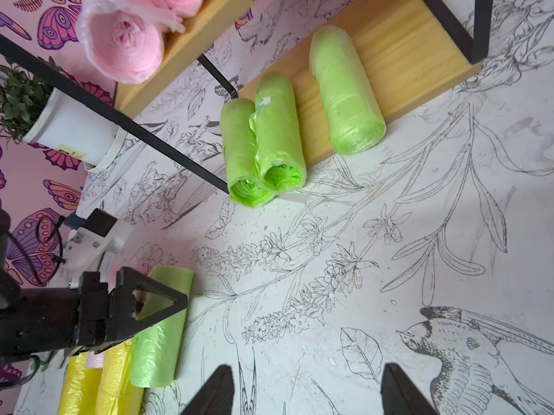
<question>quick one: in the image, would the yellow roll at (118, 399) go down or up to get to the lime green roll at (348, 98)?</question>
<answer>Up.</answer>
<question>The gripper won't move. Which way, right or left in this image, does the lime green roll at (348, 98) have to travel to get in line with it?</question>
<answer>Left.</answer>
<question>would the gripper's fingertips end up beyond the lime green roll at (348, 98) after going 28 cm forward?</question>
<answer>Yes.</answer>
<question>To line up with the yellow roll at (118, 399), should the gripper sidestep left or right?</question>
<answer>Left.</answer>
